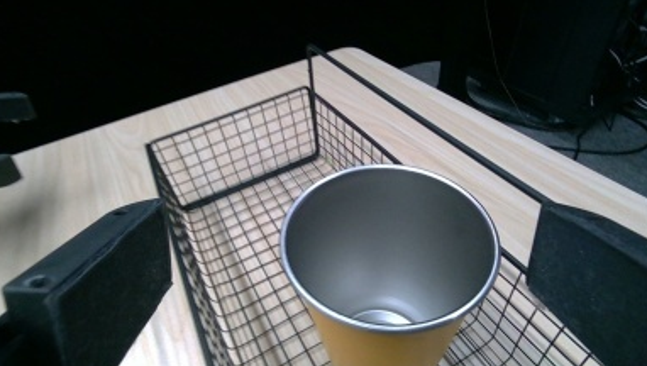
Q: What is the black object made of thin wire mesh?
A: It is a wire basket.
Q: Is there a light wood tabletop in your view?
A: Yes, there is a light wood tabletop in view.
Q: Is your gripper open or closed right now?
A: My gripper is open, with its two fingers spread wide apart.
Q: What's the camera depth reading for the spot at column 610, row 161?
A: around 128.0 centimetres
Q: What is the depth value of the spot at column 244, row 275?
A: around 27.7 centimetres
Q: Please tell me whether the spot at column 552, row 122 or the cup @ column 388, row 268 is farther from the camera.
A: the spot at column 552, row 122
